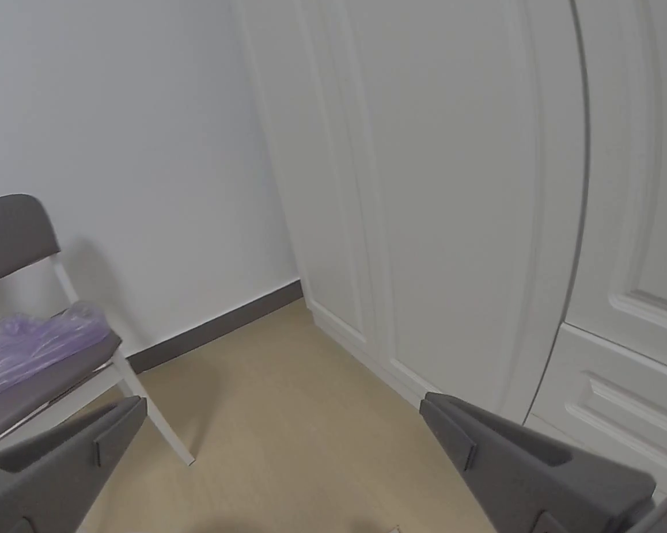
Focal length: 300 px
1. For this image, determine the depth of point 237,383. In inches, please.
~36.6 in
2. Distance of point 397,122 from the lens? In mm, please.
~449 mm
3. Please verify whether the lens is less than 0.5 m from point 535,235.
yes
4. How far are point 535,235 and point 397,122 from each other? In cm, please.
~26.3 cm
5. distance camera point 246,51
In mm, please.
~713 mm
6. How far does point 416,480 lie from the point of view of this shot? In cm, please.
~59.0 cm
